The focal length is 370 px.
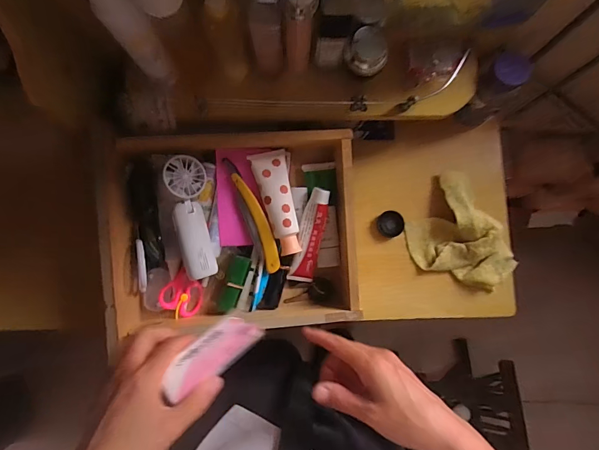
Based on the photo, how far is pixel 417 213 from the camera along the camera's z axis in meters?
0.573

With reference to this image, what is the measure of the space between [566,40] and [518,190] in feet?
1.393

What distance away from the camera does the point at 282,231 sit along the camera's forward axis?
0.496m

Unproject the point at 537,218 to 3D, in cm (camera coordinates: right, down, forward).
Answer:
(67.2, -1.8, 105.6)

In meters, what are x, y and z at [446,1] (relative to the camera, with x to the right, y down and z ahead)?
(0.184, -0.280, 0.470)

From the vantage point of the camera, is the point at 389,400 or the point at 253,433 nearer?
the point at 389,400

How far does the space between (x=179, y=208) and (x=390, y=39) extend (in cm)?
33.7

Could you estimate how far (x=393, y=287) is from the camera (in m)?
0.556

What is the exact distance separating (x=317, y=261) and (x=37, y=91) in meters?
0.374

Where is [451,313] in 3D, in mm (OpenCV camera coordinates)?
(224, 131, 552)

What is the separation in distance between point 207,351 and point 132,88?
338mm

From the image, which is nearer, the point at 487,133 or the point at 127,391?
the point at 127,391

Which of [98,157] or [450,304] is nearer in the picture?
[98,157]

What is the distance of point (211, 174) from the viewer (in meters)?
0.503

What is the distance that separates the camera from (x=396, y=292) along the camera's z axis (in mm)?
555

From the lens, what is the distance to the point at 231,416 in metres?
0.405

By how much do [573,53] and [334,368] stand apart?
685 mm

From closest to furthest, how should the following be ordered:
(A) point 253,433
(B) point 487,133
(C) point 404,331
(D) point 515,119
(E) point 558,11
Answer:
(A) point 253,433
(E) point 558,11
(B) point 487,133
(D) point 515,119
(C) point 404,331

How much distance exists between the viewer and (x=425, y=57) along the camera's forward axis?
1.579 ft

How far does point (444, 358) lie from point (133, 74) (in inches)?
42.49

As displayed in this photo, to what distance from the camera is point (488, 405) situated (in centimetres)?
92.4

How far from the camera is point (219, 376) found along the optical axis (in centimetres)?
32.4

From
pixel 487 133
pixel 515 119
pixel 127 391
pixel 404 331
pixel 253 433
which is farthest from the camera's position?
pixel 404 331
